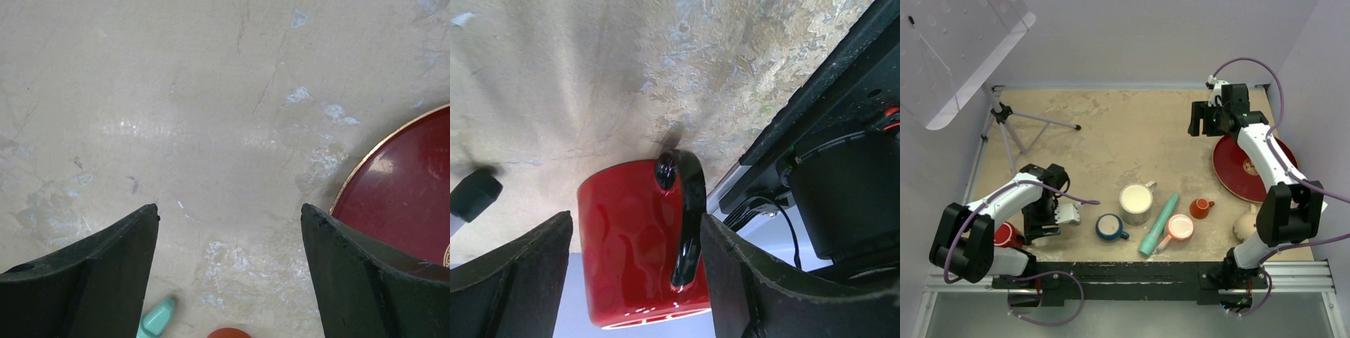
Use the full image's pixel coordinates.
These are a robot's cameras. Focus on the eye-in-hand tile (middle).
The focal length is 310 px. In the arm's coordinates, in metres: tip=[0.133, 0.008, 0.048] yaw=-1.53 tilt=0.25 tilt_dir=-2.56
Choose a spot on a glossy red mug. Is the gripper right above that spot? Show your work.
Glossy red mug: pixel (630, 259)
Where the gripper would land: (627, 140)
Gap right in the picture ≈ -0.005 m
Gap up in the picture ≈ -0.027 m
Picture right, in the arm's axes = (cos(yaw), sin(yaw)) = (cos(-1.53), sin(-1.53)) = (0.041, -0.999)
Picture up, in the arm's axes = (-sin(yaw), cos(yaw)) = (0.999, 0.041)
Move = gap right * picture right + gap up * picture up = -0.005 * (0.041, -0.999) + (-0.027) * (0.999, 0.041) = (-0.027, 0.004) m
Target = tip + move = (0.133, 0.008) + (-0.027, 0.004) = (0.106, 0.012) m
Distance to move = sqrt((-0.027)^2 + 0.004^2) = 0.027 m
Lined up (within 0.02 m)? 0.027 >= 0.02, so no
